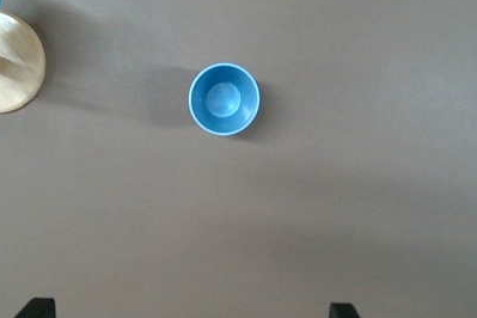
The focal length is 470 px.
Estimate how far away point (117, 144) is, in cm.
61.9
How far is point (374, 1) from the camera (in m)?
0.603
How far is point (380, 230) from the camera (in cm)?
64.0
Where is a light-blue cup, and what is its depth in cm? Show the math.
Pixel: (225, 97)
Edge pixels: (224, 63), (224, 135)
Apparent span = 135 - 63 = 72 px
Real span ≈ 8.7 cm
Distance from the camera = focal length * real span / apparent span = 470 * 8.7 / 72 = 56.8 cm
